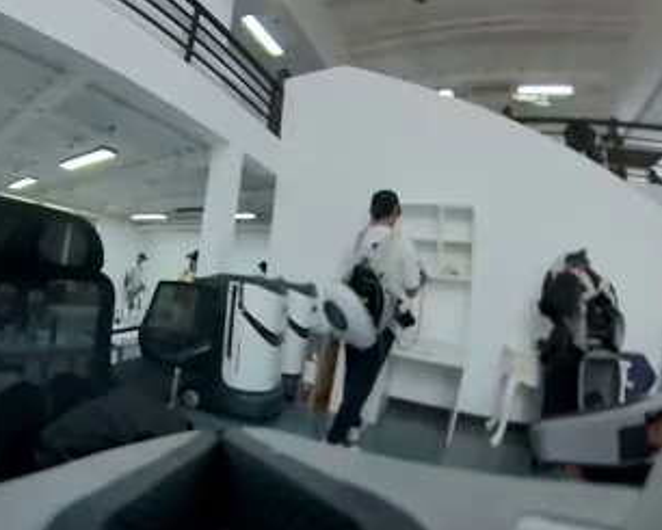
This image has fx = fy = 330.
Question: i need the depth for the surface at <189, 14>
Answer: 2.55 m

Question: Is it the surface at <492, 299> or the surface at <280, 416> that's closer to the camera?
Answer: the surface at <280, 416>

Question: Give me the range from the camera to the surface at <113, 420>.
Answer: 0.45 m

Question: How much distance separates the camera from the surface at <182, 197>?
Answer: 4.57 m

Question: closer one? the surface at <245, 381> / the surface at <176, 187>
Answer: the surface at <245, 381>

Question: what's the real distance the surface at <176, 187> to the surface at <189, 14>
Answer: 2.54 m

